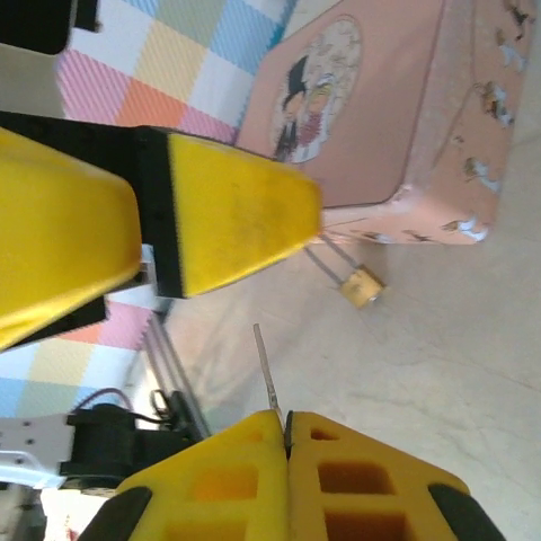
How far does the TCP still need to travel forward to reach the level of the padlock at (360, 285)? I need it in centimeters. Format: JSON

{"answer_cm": 23.7}

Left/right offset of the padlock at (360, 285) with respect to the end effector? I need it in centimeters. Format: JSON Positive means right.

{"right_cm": 5.9}

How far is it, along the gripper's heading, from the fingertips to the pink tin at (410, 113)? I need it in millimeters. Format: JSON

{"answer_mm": 196}

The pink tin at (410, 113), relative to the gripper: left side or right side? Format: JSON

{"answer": "right"}

